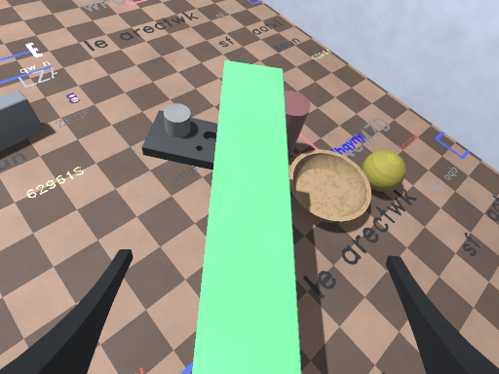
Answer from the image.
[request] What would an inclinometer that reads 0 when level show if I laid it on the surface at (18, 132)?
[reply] About 90 degrees.
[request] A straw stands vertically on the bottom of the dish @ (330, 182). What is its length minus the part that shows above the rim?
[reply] About 0.016 m.
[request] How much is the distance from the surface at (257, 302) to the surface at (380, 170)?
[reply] About 0.217 m.
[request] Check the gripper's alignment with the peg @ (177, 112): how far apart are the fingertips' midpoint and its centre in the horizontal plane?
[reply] About 0.185 m.
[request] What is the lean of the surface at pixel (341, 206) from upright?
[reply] About 89 degrees.
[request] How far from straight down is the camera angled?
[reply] About 34 degrees.
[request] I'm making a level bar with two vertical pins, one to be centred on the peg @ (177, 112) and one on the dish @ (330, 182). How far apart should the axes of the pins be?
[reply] About 0.154 m.
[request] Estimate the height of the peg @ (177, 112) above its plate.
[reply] About 0.020 m.
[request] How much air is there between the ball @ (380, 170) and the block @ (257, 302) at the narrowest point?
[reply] About 0.108 m.
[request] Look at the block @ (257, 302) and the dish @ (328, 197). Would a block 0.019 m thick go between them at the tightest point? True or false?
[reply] True.
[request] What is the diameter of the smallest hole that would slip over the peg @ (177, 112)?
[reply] About 0.024 m.
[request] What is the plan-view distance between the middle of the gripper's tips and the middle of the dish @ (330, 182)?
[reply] About 0.153 m.
